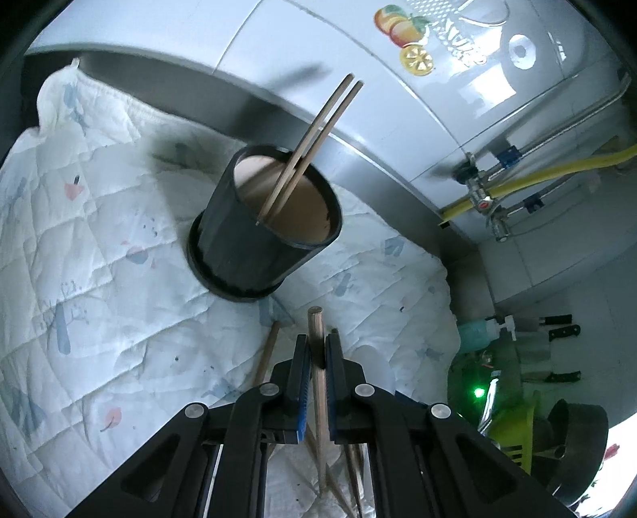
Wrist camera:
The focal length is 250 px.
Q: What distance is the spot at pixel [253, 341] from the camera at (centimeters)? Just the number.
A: 22.5
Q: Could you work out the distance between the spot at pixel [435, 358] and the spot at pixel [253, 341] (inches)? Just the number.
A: 13.8
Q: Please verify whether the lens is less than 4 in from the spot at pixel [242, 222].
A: no
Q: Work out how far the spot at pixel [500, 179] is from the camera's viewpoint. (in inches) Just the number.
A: 13.9
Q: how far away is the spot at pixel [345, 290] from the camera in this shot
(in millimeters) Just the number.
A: 335
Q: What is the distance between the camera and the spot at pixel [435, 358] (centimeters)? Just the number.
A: 40.2
